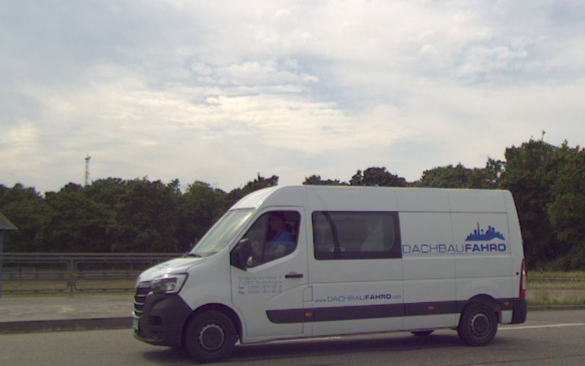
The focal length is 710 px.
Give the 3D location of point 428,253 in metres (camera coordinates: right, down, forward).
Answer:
(2.09, 1.03, 10.77)

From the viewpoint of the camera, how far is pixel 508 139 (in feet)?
224

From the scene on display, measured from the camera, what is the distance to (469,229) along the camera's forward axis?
11174 mm

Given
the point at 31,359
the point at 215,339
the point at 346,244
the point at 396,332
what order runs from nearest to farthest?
the point at 31,359 < the point at 346,244 < the point at 215,339 < the point at 396,332

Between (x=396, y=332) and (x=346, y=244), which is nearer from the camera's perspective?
(x=346, y=244)

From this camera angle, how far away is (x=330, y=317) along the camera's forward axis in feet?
33.3

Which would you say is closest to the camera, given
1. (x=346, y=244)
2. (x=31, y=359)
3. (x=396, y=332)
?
(x=31, y=359)

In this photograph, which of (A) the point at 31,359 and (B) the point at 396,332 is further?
(B) the point at 396,332

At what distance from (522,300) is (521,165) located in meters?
58.8

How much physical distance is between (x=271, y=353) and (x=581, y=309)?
33.8 feet

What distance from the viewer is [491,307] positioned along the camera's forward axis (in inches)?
438

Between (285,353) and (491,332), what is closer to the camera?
(285,353)

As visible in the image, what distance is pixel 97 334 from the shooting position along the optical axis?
12252 millimetres

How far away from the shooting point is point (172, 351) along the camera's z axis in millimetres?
10060

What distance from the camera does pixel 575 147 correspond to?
2312 inches

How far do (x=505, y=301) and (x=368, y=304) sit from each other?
2526mm

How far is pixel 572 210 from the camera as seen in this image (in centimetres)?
5897

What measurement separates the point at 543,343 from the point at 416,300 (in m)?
2.08

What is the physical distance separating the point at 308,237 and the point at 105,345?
3.47 meters

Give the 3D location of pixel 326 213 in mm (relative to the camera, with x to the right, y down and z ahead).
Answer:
(519, 449, 10769)

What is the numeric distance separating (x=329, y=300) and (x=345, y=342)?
1074 millimetres

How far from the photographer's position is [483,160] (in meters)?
67.7

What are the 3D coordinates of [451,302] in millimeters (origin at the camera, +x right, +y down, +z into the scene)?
(2472, 1780, 10861)
